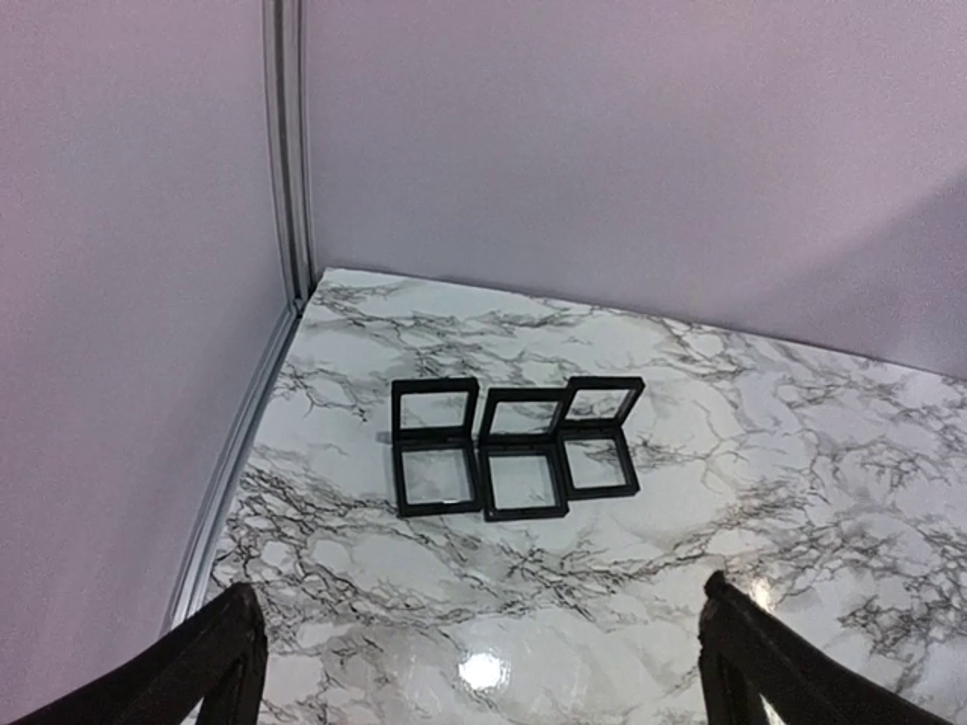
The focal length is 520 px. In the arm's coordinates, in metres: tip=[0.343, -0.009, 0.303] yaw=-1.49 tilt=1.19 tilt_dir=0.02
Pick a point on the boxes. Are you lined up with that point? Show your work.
Boxes: at (514, 447)
Going straight down, the gripper lands at: (418, 706)
Error right in the picture ~ 0.071 m
Error up in the picture ~ 0.223 m
Picture right, in the arm's axes = (cos(yaw), sin(yaw)) = (cos(-1.49), sin(-1.49)) = (0.081, -0.997)
Picture up, in the arm's axes = (-sin(yaw), cos(yaw)) = (0.997, 0.081)
Move = error right * picture right + error up * picture up = 0.071 * (0.081, -0.997) + 0.223 * (0.997, 0.081) = (0.228, -0.053) m
New position = tip + move = (0.343, -0.009) + (0.228, -0.053) = (0.571, -0.062) m
Length of the move = sqrt(0.228**2 + (-0.053)**2) = 0.234 m
Lined up (within 0.02 m)? 0.234 >= 0.02, so no
